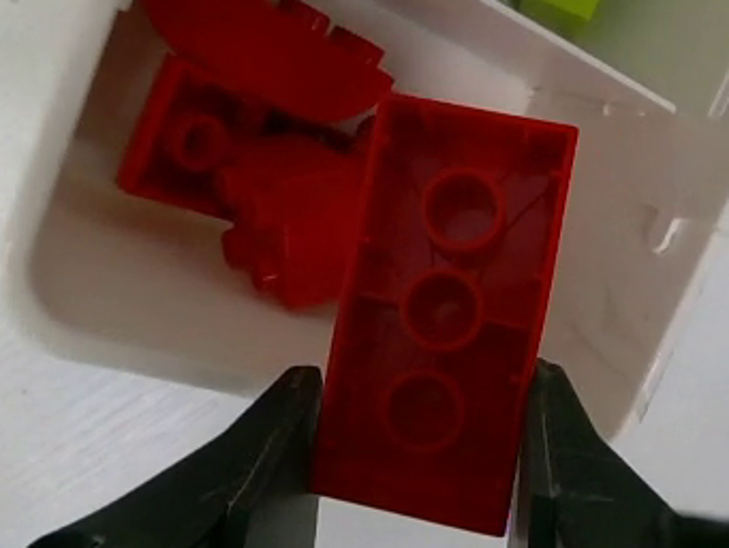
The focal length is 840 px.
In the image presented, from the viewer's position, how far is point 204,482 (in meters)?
0.090

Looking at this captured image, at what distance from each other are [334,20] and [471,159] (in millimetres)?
113

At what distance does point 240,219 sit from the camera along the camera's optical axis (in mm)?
195

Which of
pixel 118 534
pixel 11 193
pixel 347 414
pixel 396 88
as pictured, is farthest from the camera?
pixel 396 88

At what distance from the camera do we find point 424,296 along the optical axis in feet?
0.427

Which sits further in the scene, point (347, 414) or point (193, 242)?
point (193, 242)

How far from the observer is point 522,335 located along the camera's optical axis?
12.8 centimetres

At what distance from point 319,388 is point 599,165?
127 mm

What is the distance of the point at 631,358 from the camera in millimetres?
199

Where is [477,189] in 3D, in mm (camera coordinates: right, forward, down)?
(18, 130, -13)

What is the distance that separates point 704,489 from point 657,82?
0.694 feet

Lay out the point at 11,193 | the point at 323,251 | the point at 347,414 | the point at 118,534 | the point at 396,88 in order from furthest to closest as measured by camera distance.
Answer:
1. the point at 396,88
2. the point at 11,193
3. the point at 323,251
4. the point at 347,414
5. the point at 118,534

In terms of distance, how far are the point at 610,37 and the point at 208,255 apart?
0.132m

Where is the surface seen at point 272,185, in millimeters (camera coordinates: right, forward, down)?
(-20, 189, -20)

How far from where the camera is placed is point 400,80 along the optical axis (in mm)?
243

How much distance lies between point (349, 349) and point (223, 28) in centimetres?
9.2

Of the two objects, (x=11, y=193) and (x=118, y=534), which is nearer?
(x=118, y=534)

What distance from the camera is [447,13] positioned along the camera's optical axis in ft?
0.673

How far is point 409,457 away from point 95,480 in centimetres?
17.6

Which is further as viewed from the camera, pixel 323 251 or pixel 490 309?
pixel 323 251

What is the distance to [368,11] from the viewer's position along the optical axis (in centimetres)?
23.1

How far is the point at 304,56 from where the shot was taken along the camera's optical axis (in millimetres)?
196

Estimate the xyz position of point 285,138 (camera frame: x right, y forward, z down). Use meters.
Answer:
(-0.019, 0.204, -0.032)
